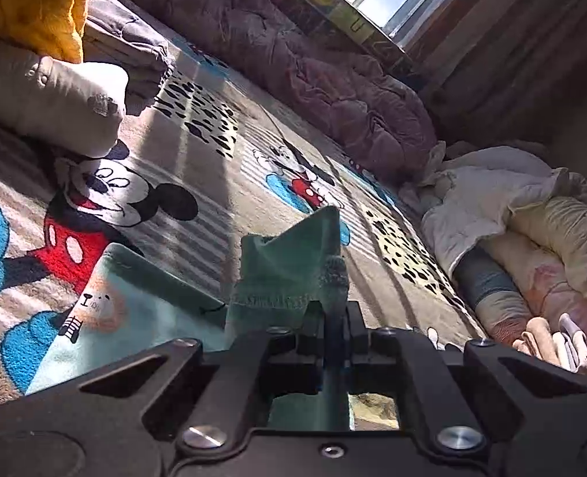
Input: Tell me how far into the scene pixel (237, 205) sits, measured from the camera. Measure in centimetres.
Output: 56.0 cm
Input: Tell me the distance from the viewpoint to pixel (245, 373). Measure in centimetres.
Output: 8.3 cm
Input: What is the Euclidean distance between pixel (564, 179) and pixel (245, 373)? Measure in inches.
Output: 45.5 in
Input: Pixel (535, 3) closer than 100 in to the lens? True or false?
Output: true
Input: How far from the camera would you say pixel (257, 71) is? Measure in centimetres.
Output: 130.0 cm
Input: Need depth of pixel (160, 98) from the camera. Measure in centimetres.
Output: 68.2 cm
